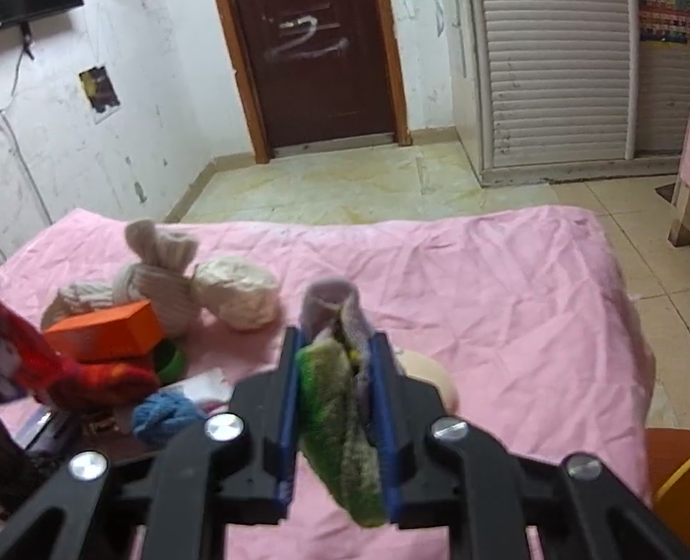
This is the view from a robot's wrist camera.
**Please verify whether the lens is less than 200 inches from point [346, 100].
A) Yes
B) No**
A) Yes

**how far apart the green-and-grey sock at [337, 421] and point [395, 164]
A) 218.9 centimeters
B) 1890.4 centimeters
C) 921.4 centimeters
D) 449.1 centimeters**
A) 218.9 centimeters

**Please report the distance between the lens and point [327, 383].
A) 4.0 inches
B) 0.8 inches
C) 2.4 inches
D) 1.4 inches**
A) 4.0 inches

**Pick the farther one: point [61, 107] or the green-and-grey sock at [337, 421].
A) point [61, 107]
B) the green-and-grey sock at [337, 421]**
A) point [61, 107]

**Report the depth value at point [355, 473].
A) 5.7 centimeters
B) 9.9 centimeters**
B) 9.9 centimeters

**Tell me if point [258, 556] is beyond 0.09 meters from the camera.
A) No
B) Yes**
B) Yes

